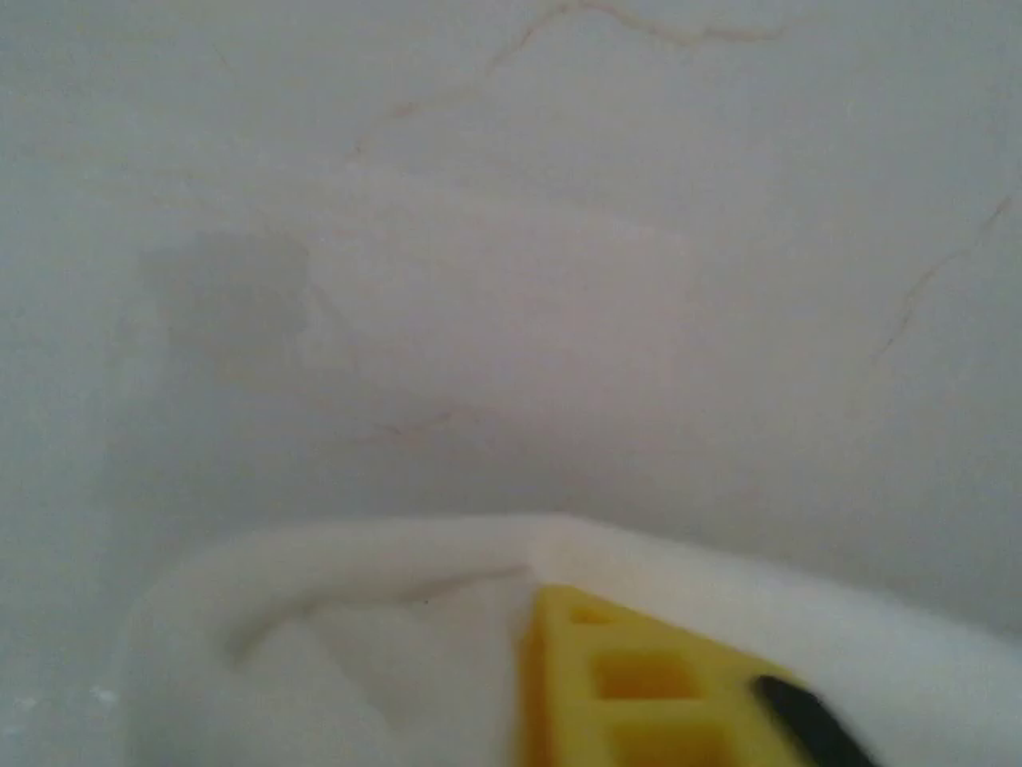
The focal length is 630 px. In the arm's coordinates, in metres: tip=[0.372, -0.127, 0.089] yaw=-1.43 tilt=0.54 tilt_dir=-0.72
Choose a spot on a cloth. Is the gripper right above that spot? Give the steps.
Cloth: pixel (403, 683)
Where the gripper would land: (409, 500)
Gap right in the picture ~ -0.022 m
Gap up in the picture ~ 0.002 m
Picture right, in the arm's axes = (cos(yaw), sin(yaw)) = (cos(-1.43), sin(-1.43)) = (0.140, -0.990)
Picture up, in the arm's axes = (-sin(yaw), cos(yaw)) = (0.990, 0.140)
Move = gap right * picture right + gap up * picture up = -0.022 * (0.140, -0.990) + 0.002 * (0.990, 0.140) = (-0.001, 0.022) m
Goal = tip + move = (0.372, -0.127) + (-0.001, 0.022) = (0.371, -0.105) m
Length of the move = sqrt((-0.001)**2 + 0.022**2) = 0.022 m
Lined up (within 0.02 m)? 0.022 >= 0.02, so no
